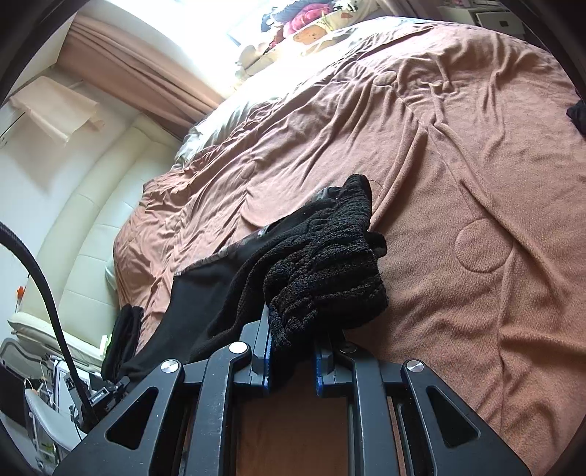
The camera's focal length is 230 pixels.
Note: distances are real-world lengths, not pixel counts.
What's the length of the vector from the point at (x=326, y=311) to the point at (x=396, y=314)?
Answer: Around 11.2 centimeters, point to point.
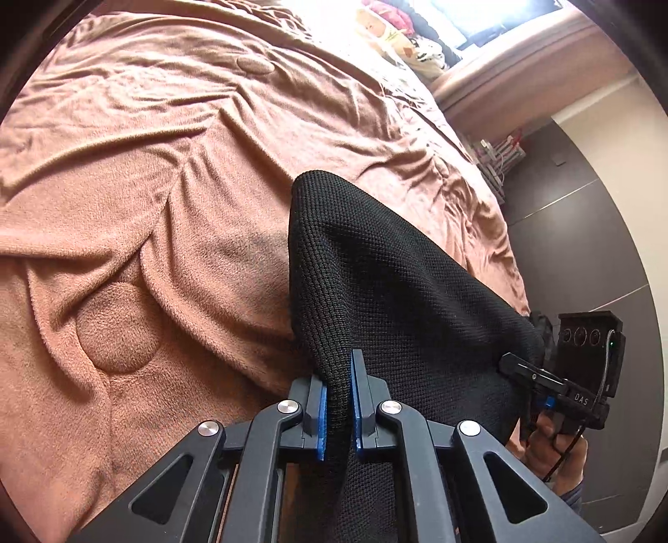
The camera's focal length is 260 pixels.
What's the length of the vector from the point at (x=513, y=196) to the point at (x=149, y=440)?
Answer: Around 196.6 centimeters, point to point.
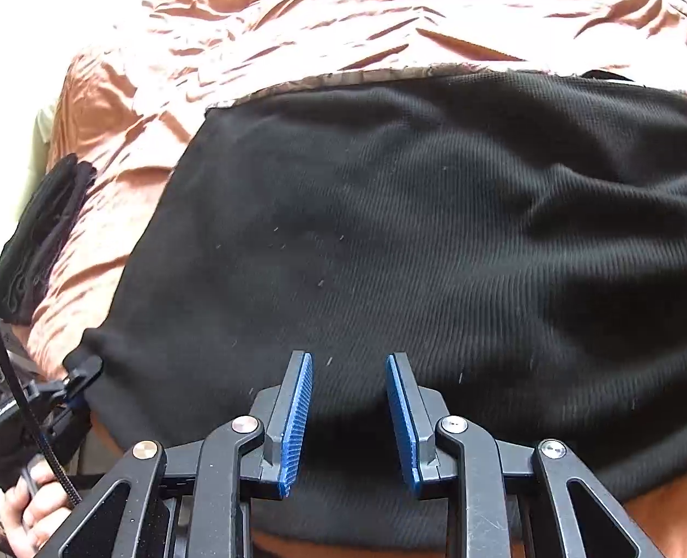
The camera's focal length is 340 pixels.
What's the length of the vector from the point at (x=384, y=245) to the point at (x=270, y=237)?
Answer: Around 8.1 centimeters, point to point.
